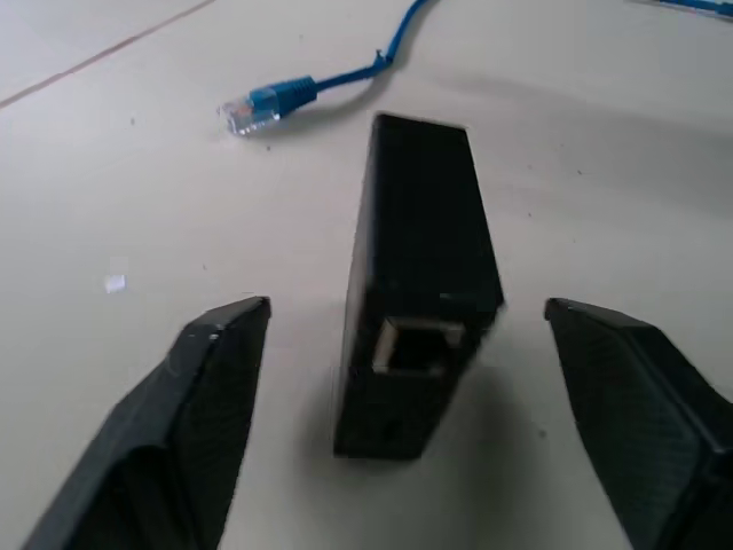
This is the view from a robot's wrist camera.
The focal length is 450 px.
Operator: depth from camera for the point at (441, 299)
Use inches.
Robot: ~2.9 inches
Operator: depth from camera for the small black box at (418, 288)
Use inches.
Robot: ~2.9 inches
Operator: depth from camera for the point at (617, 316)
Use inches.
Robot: ~3.3 inches
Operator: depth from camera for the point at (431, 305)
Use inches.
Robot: ~2.9 inches
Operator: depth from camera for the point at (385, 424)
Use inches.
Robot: ~3.7 inches
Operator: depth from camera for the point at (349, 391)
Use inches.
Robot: ~3.4 inches
